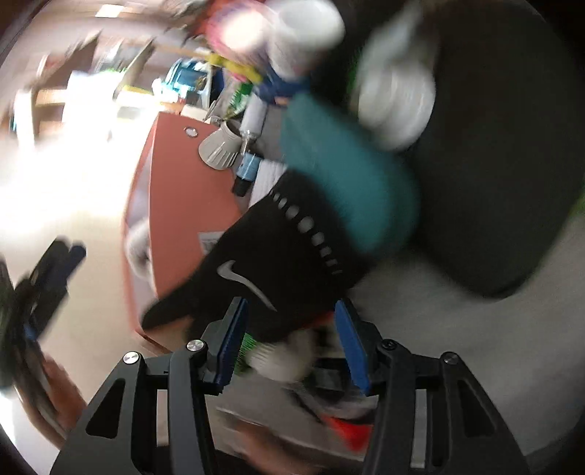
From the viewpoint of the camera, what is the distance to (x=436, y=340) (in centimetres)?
10.9

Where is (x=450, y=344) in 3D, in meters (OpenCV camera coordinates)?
(0.101, 0.064, 0.100)

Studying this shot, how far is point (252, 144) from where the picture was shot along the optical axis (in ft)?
0.88

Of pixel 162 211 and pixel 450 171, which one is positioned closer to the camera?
pixel 450 171

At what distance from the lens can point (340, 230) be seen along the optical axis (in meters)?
0.12

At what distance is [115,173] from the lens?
496mm

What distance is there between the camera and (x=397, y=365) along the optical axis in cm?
6.1

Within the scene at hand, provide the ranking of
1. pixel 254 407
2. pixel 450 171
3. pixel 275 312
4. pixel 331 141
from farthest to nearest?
1. pixel 254 407
2. pixel 275 312
3. pixel 331 141
4. pixel 450 171

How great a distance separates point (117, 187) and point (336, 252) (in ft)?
2.12

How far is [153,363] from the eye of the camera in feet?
0.22

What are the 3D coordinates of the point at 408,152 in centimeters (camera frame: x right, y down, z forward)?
(7.0, -5.2, 11.0)

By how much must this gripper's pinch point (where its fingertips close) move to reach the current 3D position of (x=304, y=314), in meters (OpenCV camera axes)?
(0.010, 0.013, 0.018)

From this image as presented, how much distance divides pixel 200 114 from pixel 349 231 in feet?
2.09

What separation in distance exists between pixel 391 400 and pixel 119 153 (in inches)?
31.70

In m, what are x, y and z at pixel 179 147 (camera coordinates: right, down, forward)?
(-0.149, -0.128, 0.261)

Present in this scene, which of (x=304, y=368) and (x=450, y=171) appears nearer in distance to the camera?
(x=450, y=171)

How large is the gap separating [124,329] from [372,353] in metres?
0.52

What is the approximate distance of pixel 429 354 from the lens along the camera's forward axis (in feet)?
0.36

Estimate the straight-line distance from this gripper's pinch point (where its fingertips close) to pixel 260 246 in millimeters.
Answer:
40

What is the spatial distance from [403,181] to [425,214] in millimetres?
23

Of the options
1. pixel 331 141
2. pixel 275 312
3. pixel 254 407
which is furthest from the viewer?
pixel 254 407

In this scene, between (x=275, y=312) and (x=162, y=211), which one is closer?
(x=275, y=312)

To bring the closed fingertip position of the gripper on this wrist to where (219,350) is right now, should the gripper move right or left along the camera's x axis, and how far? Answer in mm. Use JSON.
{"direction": "left", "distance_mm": 27}

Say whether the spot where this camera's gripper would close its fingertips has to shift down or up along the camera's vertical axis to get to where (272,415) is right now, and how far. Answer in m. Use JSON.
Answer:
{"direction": "down", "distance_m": 0.194}

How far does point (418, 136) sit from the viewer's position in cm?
10.3

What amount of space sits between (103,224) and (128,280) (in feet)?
0.55

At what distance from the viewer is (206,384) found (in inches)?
2.42
